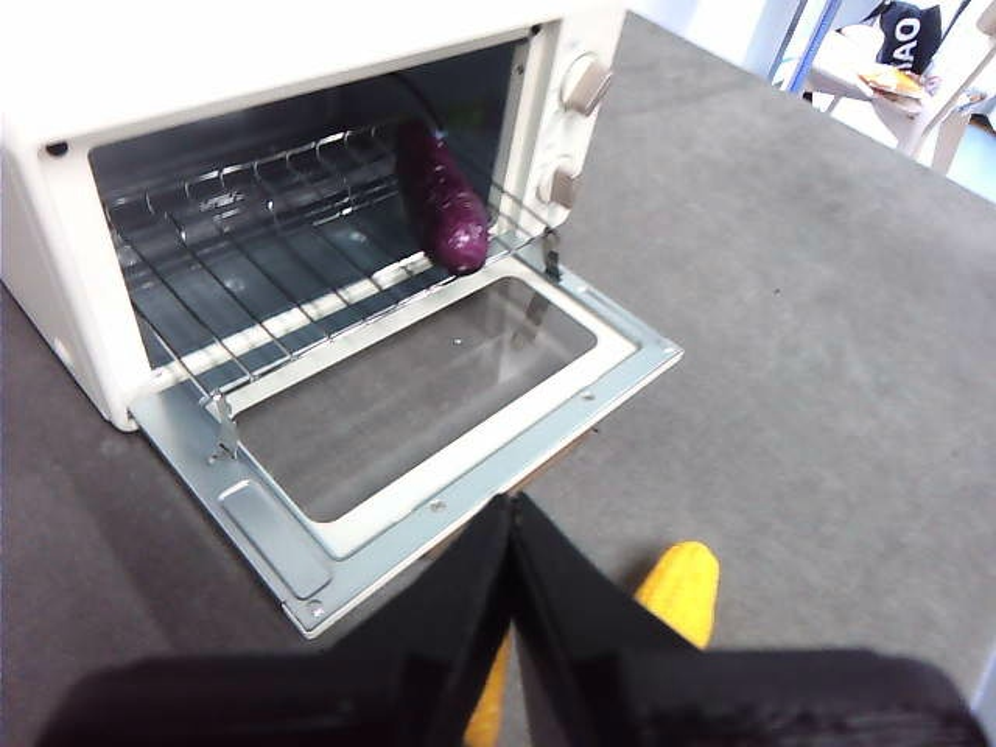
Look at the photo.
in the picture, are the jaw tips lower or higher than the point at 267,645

higher

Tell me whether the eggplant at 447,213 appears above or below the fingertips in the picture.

above

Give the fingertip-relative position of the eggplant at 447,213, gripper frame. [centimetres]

left by 3.7 centimetres / up by 1.6 centimetres / forward by 30.5 centimetres

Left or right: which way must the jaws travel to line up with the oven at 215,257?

left

